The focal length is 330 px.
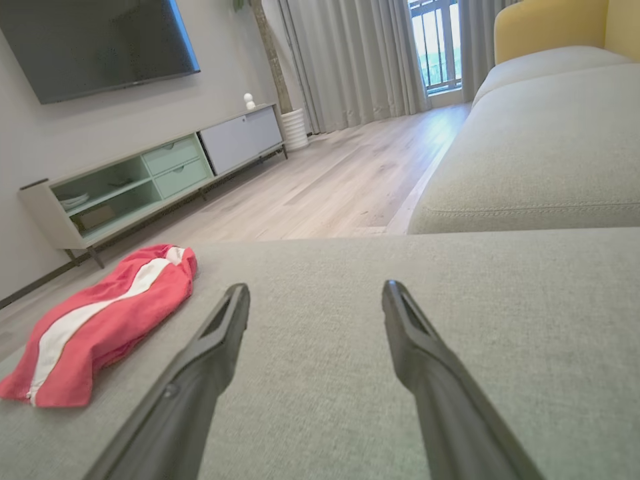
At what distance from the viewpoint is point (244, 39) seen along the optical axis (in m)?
3.20

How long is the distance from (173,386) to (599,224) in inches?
20.31

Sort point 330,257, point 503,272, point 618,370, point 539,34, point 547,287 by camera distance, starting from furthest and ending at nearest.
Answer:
point 539,34
point 330,257
point 503,272
point 547,287
point 618,370

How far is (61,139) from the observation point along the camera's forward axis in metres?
1.92

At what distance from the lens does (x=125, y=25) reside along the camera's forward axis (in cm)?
218.2

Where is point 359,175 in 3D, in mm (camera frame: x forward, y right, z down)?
(2013, 237, -382)

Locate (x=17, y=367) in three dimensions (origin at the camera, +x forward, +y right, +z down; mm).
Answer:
(296, -297, 124)

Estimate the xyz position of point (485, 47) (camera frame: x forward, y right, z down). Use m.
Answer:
(2.985, 1.442, -1.673)

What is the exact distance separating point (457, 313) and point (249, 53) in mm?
3601

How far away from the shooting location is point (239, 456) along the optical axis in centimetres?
17.6

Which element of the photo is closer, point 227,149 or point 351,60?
point 227,149

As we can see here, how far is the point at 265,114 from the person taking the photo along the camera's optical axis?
2.88 meters

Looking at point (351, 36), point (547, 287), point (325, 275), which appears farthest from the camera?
point (351, 36)

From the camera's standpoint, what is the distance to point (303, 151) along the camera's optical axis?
3309 mm

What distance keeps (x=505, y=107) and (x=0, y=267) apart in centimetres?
237.1

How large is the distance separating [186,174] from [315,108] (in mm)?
2182

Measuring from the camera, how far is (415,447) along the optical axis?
0.15 meters

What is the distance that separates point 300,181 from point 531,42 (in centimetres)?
171.7

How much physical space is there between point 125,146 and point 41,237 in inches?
31.42

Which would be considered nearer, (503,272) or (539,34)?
(503,272)

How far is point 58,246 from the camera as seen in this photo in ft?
6.00

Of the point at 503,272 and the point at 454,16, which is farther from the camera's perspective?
the point at 454,16

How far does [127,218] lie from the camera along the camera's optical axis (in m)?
1.91
